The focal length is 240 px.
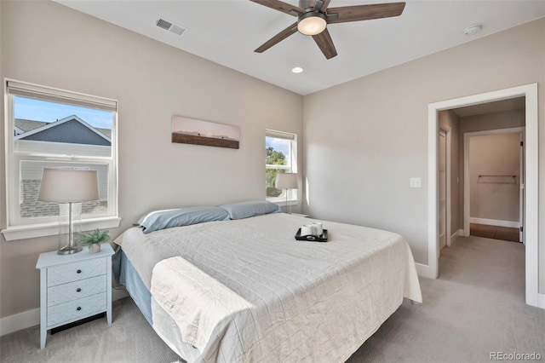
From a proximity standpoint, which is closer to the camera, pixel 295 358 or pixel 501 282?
pixel 295 358

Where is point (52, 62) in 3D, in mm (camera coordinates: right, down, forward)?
(-1978, -1068, 2127)

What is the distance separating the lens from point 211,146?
3234 mm

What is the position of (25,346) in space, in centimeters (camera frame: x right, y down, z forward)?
(-186, 124, 178)

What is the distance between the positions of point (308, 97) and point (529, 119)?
3.00 m

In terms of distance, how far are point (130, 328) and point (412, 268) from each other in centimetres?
254

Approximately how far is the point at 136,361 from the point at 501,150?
324 inches

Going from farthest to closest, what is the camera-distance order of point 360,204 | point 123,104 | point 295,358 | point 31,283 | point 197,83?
point 360,204 → point 197,83 → point 123,104 → point 31,283 → point 295,358

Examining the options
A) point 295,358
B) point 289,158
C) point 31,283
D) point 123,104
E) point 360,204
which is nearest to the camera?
point 295,358

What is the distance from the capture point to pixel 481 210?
20.5 ft

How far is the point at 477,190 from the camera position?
6.31 meters

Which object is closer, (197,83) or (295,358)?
(295,358)

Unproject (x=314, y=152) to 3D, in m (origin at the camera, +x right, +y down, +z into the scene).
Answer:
(0.78, -0.54, 4.38)

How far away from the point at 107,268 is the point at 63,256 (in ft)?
1.11

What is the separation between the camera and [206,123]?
3160mm

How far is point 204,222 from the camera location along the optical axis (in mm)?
2662

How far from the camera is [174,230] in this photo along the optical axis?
2.32 metres

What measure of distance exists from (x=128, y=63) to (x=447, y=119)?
508 centimetres

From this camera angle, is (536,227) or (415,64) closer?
(536,227)

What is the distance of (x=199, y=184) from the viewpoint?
10.2 feet

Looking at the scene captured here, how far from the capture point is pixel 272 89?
403cm

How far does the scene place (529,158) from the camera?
2379 millimetres

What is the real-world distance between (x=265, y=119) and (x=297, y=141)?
869 mm
